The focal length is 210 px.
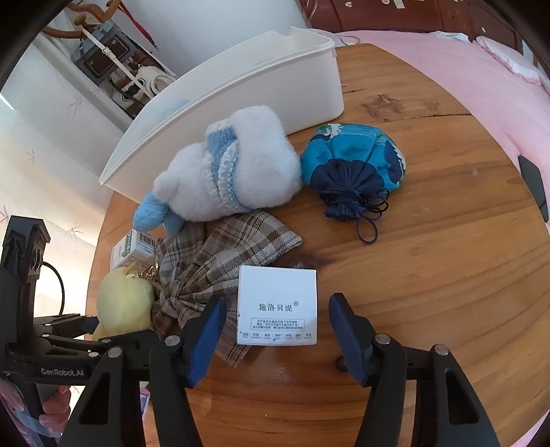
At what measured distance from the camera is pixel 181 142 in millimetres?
180

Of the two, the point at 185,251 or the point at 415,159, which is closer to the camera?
the point at 415,159

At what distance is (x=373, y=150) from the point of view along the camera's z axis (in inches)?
4.74

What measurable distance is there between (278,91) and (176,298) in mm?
187

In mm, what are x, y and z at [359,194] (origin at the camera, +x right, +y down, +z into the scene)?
(49, -29, 119)

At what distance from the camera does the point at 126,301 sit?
0.127 metres

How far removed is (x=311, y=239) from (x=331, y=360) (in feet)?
0.272

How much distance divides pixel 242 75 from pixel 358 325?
0.617ft

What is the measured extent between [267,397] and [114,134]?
27.08 inches

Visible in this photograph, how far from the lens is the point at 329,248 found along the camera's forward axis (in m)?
0.142

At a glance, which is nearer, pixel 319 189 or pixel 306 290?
pixel 306 290

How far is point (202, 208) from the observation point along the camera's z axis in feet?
0.491

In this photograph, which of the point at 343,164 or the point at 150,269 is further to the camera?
the point at 150,269

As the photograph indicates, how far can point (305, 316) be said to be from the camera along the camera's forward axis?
0.099 meters

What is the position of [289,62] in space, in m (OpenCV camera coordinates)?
(0.009, -0.143, 0.123)

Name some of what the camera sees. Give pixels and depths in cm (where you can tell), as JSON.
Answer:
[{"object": "white bin", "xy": [241, 89], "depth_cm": 14.2}, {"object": "small white box", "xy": [277, 304], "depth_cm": 9.9}, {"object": "pink bed", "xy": [464, 69]}, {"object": "blue drawstring pouch", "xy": [354, 165], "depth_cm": 12.3}]

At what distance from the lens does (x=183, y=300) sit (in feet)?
0.451

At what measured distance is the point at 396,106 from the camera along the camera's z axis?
16.9 cm
